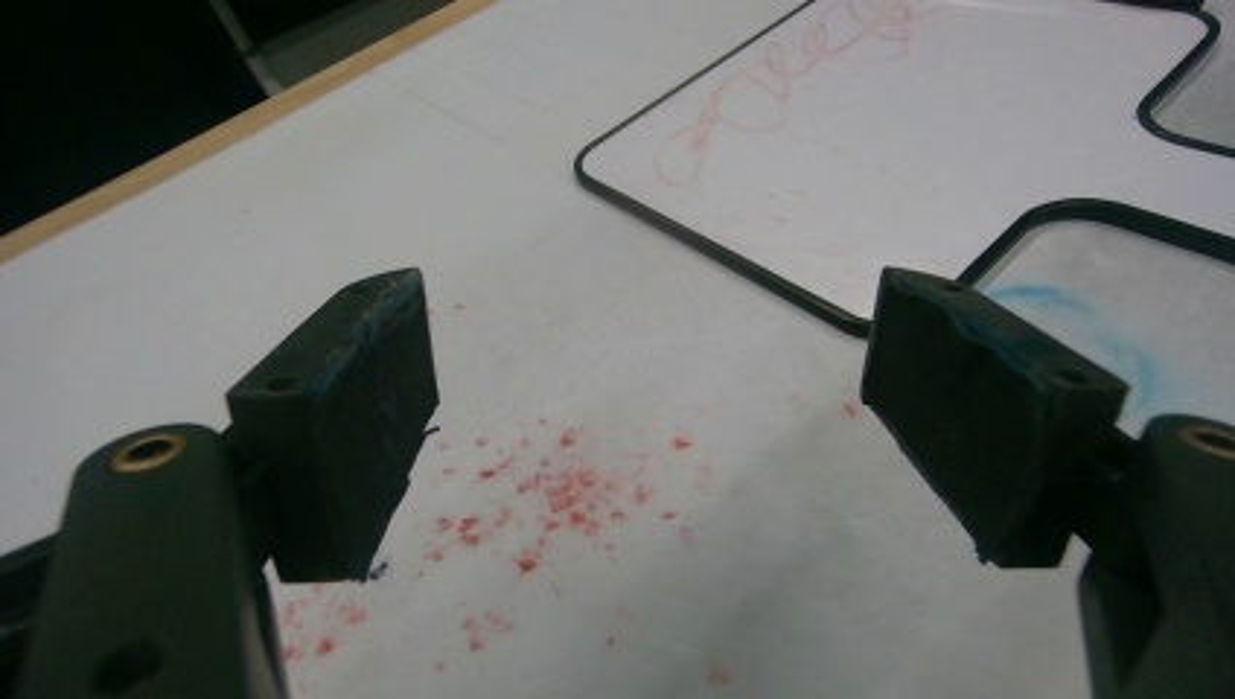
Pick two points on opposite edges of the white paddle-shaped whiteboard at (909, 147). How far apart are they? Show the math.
True span ≈ 18.3 cm
Endpoints: (609, 199), (1137, 108)
Apparent span = √((1137 - 609)² + (199 - 108)²) = 536 px
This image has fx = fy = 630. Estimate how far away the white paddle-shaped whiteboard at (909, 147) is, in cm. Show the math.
Distance from the camera = focal length · true span / apparent span = 630 · 18.3 / 536 = 21.5 cm
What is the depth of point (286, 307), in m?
0.249
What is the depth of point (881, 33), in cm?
28.0
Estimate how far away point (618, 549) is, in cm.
15.5
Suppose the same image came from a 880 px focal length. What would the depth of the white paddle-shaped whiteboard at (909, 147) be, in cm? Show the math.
Distance from the camera = focal length · true span / apparent span = 880 · 18.3 / 536 = 30.0 cm
